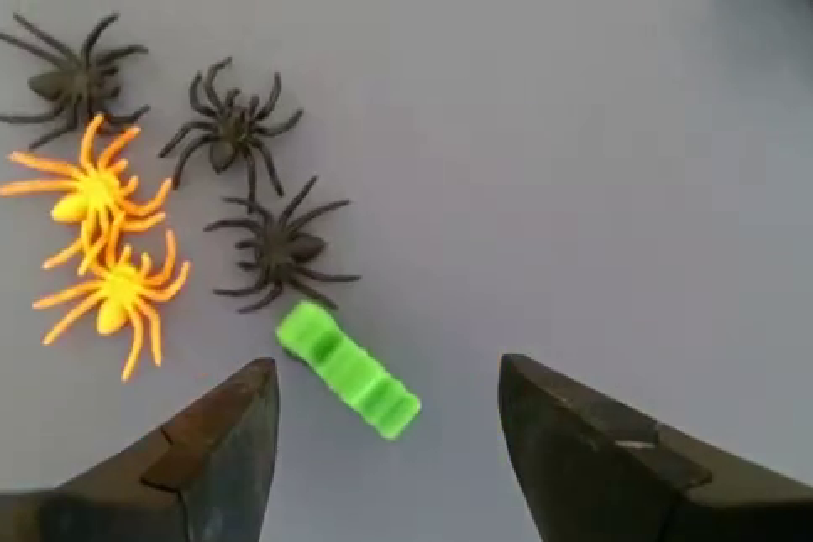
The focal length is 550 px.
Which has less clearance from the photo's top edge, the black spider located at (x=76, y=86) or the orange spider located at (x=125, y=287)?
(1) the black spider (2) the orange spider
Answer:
1
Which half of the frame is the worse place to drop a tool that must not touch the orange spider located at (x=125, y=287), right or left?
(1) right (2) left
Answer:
2
